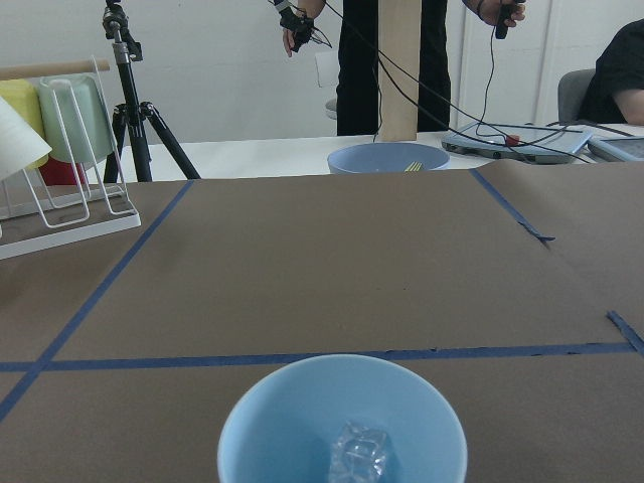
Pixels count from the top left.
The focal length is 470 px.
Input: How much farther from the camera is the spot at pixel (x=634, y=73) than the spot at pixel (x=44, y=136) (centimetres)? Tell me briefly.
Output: 79.9 centimetres farther.
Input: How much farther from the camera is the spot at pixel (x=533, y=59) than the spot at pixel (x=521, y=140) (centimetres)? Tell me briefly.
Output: 128.2 centimetres farther.
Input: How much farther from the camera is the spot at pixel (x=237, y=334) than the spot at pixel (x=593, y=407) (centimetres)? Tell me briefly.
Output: 7.5 centimetres farther.
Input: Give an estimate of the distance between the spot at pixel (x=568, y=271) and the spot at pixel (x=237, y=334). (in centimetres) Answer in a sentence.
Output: It comes to 28.0 centimetres.
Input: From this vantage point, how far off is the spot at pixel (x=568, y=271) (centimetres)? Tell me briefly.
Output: Maybe 39.8 centimetres.
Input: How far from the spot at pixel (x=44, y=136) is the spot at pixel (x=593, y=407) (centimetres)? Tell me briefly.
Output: 56.1 centimetres
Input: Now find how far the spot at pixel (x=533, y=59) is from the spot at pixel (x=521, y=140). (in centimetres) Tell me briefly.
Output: 158.0 centimetres
